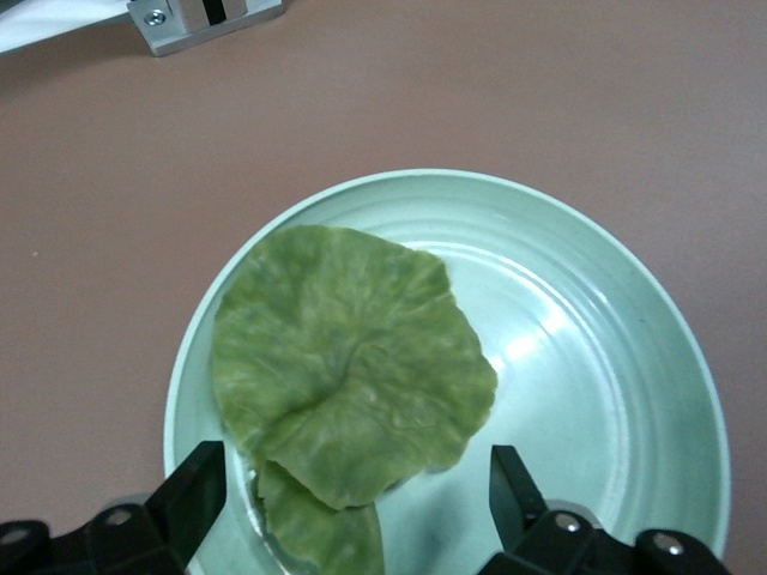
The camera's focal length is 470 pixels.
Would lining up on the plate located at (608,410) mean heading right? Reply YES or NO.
YES

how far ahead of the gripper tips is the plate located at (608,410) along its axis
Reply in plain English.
The fingertips would draw level with the plate located at (608,410) after a forward move of 1.0 in.

